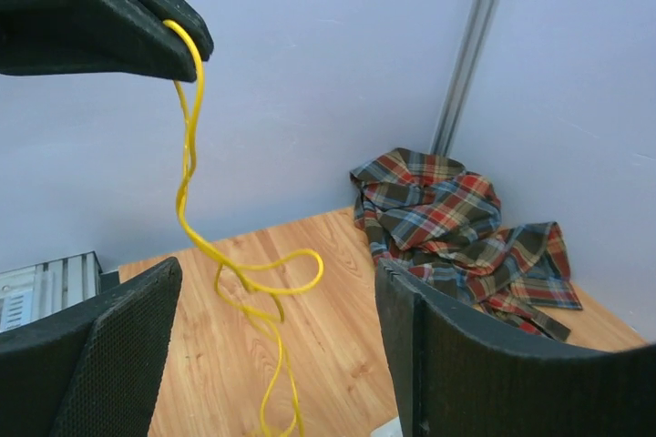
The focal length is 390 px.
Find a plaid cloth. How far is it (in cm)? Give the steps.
Position in the image: (427, 209)
Endpoints: (355, 184), (568, 281)
Span in the image = sqrt((568 - 355)^2 + (281 - 184)^2) = 234 px
Actual span: about 40.8 cm
Depth = focal length * actual span / span in the image = 390 * 40.8 / 234 = 68.0 cm
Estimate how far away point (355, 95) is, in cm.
70.6
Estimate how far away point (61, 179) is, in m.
0.589
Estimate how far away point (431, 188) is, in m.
0.758
